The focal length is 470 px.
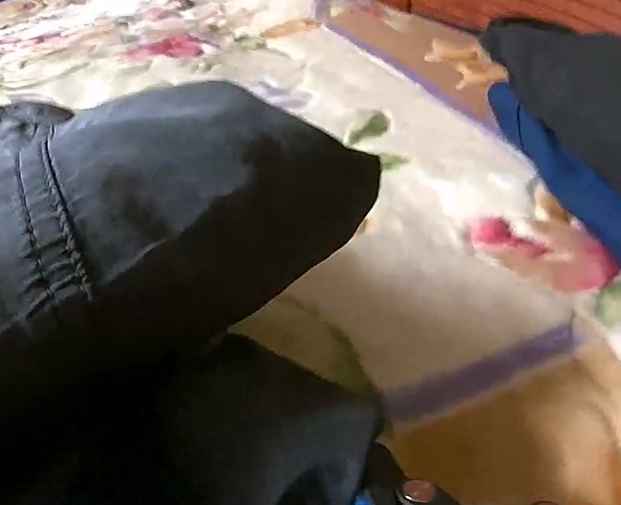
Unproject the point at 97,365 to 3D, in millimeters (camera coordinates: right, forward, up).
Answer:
(-40, 79, -21)

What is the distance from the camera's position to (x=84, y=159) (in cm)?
9.5

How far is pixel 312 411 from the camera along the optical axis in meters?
0.103

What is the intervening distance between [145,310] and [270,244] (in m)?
0.030

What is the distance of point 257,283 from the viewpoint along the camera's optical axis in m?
0.101

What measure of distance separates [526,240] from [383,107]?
208 mm

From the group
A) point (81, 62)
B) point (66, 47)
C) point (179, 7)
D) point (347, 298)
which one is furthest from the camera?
point (179, 7)

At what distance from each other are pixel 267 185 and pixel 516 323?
0.495 ft

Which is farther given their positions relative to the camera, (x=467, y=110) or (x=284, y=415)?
(x=467, y=110)

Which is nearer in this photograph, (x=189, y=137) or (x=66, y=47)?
(x=189, y=137)

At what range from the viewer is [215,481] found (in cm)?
9.1

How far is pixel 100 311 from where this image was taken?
77 millimetres

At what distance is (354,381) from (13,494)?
0.126 meters

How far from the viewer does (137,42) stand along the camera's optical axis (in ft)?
2.077

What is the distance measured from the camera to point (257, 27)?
66.0 cm

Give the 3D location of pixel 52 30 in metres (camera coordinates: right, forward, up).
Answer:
(-0.562, 0.872, 0.533)

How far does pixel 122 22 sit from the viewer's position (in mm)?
830

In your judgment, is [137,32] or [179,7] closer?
[137,32]

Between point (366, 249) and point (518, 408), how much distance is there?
0.116 metres

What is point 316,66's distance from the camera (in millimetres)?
506

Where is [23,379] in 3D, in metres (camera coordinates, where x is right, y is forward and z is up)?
(-0.050, 0.069, -0.023)

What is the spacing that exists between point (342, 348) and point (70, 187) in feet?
0.419

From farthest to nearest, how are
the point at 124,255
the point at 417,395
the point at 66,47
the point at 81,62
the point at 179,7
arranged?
the point at 179,7 → the point at 66,47 → the point at 81,62 → the point at 417,395 → the point at 124,255
